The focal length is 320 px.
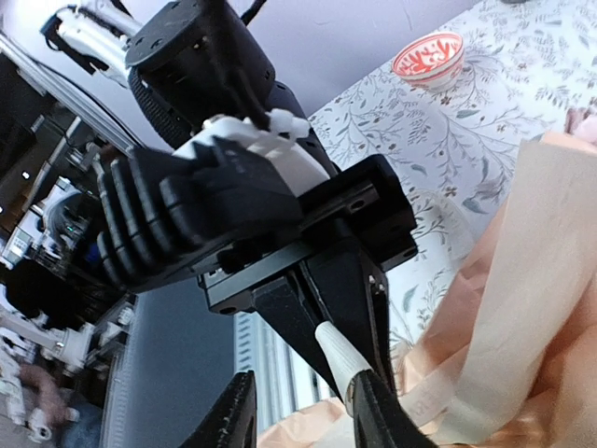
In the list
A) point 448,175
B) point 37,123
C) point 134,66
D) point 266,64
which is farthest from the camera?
point 37,123

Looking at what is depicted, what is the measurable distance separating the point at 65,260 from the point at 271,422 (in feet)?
11.304

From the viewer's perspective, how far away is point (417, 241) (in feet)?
0.999

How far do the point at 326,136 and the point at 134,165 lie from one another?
0.509 m

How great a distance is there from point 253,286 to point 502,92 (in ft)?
1.282

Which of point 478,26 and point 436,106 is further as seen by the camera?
point 478,26

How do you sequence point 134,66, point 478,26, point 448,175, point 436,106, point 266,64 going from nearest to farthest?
point 134,66
point 266,64
point 448,175
point 436,106
point 478,26

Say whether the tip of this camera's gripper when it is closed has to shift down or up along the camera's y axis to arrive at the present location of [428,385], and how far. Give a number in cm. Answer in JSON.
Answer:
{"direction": "down", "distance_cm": 4.7}

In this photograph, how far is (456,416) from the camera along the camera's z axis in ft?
0.394

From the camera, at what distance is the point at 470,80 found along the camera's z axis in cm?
37.7

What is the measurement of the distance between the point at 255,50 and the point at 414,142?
305mm

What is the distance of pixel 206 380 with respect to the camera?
38.2cm

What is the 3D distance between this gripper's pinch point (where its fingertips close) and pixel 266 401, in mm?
258

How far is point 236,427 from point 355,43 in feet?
2.296

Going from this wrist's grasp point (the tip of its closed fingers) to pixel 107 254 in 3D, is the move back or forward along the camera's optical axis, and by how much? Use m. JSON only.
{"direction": "back", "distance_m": 0.039}

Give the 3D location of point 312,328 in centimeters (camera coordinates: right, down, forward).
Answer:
(0.5, 3.9, 11.4)

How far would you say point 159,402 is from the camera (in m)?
0.421

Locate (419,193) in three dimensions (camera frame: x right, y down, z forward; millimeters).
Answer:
(133, -32, 337)

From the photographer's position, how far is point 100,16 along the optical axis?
21.7 centimetres

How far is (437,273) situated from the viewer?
27.0 cm

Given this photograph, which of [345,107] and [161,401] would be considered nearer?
[161,401]

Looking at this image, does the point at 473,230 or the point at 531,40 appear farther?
the point at 531,40

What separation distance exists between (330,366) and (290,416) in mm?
149

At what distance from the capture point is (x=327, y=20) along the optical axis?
0.563 meters

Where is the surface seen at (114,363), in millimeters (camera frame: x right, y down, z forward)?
(-444, 337, 619)

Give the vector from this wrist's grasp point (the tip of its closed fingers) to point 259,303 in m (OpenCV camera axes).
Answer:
(-0.017, -0.020, 0.028)

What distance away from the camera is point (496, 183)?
10.81 inches
